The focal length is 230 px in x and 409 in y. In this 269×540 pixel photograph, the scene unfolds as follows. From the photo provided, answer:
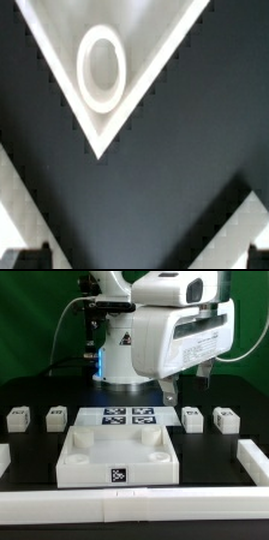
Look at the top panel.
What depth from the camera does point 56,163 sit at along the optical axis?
0.192 metres

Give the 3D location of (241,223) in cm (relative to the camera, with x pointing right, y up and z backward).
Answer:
(8.9, -4.2, -19.4)

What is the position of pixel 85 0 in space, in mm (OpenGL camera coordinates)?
(-36, 55, -172)

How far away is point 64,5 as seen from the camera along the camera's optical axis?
17.2 centimetres

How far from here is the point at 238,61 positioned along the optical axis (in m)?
0.187

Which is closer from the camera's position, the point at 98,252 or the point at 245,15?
the point at 245,15

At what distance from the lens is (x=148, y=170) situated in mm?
197

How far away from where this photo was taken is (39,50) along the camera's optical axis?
0.178 meters

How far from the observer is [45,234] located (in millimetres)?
194

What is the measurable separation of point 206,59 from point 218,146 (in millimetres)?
43

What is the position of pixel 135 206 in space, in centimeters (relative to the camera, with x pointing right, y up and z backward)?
(0.1, -3.5, -20.1)

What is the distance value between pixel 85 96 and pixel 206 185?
0.112 m

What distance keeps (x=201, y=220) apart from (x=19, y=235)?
14.8cm

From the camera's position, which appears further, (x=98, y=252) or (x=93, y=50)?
(x=98, y=252)

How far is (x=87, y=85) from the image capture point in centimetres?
16.4

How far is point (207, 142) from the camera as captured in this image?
19.6 centimetres

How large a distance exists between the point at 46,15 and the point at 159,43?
0.082 meters

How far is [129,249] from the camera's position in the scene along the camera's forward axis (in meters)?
0.207

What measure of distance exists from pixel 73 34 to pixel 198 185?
124 millimetres

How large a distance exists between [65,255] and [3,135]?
7.6cm
